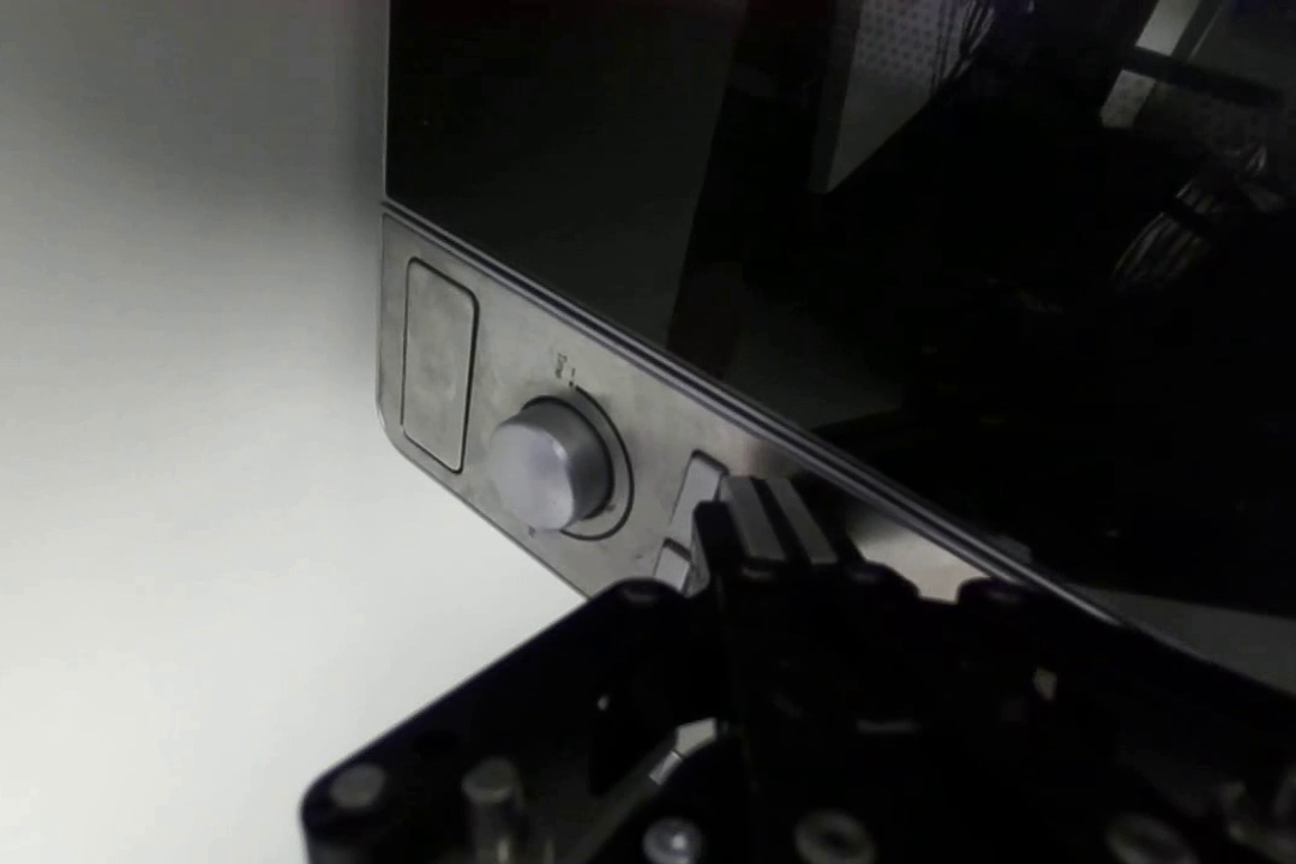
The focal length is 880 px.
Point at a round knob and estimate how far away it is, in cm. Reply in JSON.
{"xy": [549, 460], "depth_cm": 20.7}
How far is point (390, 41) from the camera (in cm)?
20.7
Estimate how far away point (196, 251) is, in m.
0.212
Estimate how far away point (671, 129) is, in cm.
16.4
